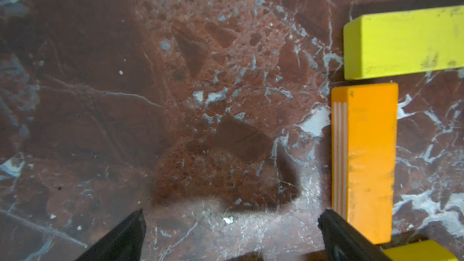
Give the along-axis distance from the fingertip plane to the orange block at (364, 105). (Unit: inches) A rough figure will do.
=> 1 in
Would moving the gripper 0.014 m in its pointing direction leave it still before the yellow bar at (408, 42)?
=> yes
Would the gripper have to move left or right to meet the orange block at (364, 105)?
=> right
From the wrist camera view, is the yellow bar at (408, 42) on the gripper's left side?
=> no
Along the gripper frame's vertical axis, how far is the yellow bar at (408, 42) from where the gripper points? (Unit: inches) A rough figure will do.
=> up 3 in
